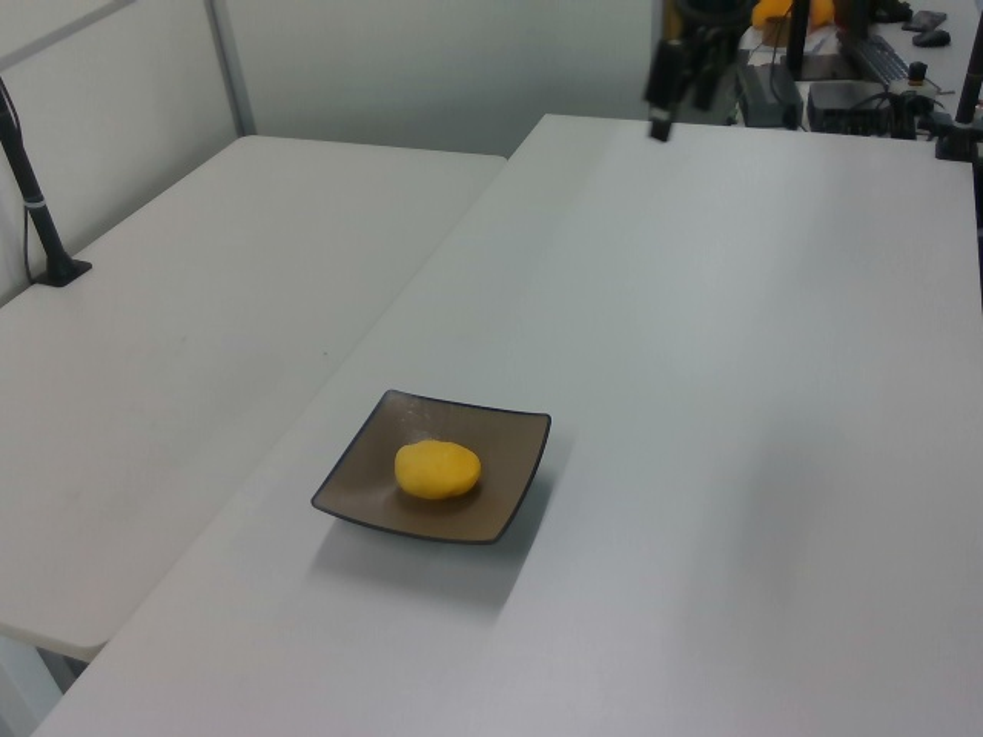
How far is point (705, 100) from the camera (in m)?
0.976
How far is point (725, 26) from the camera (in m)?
0.850
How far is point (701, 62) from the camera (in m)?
0.880
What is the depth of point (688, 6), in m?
0.850
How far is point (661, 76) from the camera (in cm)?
86.3
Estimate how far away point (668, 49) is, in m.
0.849
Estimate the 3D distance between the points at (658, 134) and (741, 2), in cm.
14.0
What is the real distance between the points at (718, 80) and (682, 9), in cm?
11.9
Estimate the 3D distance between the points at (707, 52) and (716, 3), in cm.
5.2
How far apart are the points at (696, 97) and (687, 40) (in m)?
0.123
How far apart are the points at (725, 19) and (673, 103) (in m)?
0.086
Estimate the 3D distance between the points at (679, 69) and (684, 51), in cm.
1.7
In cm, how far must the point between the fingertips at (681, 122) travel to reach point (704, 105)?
4.3
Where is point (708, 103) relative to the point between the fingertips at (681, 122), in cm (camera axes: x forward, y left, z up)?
1.8, -3.2, 2.4
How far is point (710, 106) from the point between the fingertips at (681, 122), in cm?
4.4
